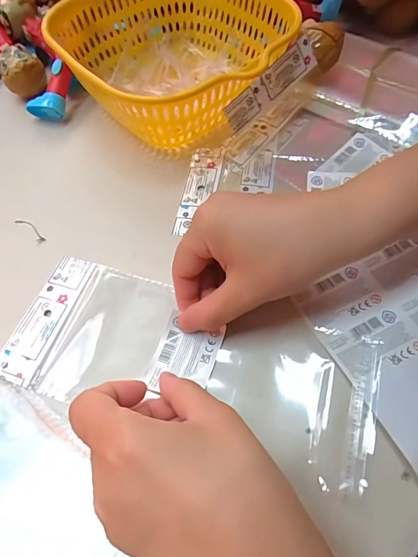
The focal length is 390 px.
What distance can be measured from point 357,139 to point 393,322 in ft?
0.563

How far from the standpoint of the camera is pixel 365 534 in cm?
21.9

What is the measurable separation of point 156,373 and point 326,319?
0.402 ft

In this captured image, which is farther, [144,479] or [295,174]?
[295,174]

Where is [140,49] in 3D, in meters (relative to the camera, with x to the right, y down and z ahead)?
(-0.076, -0.255, 0.414)

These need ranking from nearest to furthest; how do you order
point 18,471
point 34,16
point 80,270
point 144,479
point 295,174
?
point 144,479
point 18,471
point 80,270
point 295,174
point 34,16

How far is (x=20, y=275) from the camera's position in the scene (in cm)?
29.7

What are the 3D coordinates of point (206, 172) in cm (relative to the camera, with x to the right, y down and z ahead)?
(-0.3, -9.6, 34.3)

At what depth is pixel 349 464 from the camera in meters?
0.232

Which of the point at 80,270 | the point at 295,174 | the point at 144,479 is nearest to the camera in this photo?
the point at 144,479

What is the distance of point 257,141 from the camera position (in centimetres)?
35.8

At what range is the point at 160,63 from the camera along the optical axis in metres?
0.401

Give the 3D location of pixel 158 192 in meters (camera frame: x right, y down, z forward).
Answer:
(-0.044, -0.075, 0.333)

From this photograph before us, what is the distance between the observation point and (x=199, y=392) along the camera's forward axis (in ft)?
0.724

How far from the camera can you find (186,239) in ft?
0.768

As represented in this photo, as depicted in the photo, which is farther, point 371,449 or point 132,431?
point 371,449

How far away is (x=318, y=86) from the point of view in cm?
36.8

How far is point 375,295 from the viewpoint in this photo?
0.282 meters

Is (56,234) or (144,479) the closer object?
(144,479)

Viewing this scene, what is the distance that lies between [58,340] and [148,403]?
8.4cm

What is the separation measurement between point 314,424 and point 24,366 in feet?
0.626

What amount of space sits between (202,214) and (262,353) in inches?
4.07

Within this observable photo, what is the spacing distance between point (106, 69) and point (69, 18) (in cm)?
5.8
